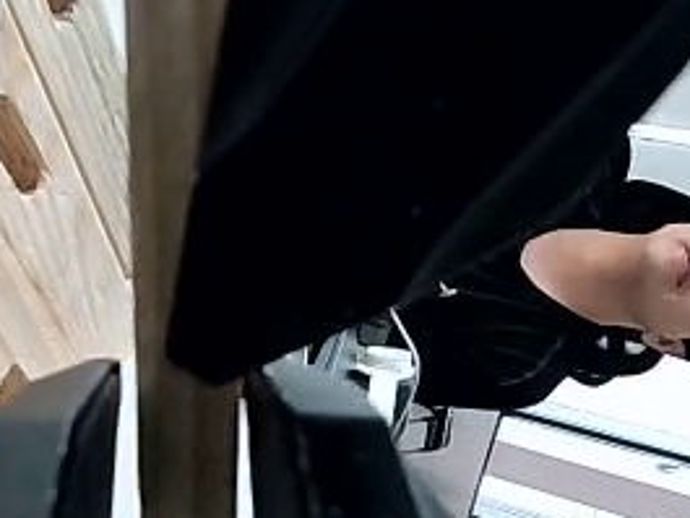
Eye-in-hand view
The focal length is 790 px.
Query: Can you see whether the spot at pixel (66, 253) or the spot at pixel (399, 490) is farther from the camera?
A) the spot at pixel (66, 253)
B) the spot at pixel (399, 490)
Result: A)
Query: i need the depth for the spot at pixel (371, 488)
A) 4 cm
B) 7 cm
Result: B)
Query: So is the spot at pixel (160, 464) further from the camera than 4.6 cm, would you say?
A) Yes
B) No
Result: A)
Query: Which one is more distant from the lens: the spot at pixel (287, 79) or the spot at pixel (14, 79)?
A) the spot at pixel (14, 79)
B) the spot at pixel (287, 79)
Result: A)
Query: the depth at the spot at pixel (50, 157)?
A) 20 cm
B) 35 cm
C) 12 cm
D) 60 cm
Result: A)
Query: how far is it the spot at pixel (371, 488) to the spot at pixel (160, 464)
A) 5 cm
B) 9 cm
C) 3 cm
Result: C)
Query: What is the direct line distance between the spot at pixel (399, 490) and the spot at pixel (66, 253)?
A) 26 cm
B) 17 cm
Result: B)
